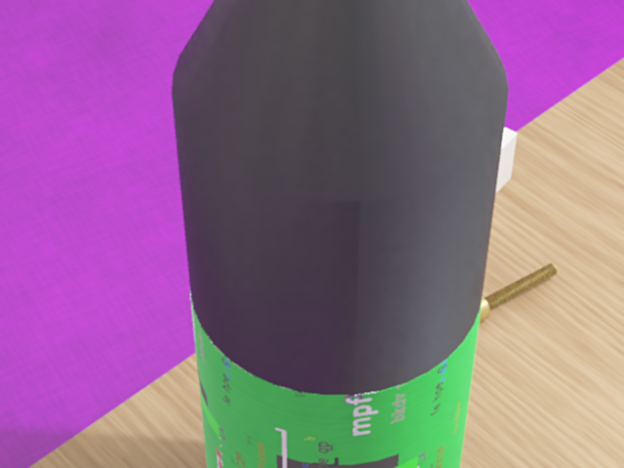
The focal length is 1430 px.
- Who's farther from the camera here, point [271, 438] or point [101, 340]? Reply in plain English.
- Of the pair point [271, 438] and point [101, 340], the one farther out is point [101, 340].
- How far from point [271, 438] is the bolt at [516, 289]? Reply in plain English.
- The real-world distance between the bolt at [516, 289] and point [271, 438] is approximately 22.7cm.
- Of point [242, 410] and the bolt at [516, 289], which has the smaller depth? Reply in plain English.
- Of point [242, 410] and the bolt at [516, 289], nearest the camera position is point [242, 410].
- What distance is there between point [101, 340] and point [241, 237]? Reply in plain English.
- The vector from point [101, 340] to point [241, 237] has a length of 26.4cm.
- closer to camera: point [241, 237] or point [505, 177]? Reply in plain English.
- Of point [241, 237] and point [505, 177], the camera is closer to point [241, 237].
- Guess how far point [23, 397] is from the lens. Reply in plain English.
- Along the camera's viewing axis, point [23, 397] is 59.3cm out.
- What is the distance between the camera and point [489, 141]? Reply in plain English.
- From the lens, point [489, 141] is about 35.7cm away.
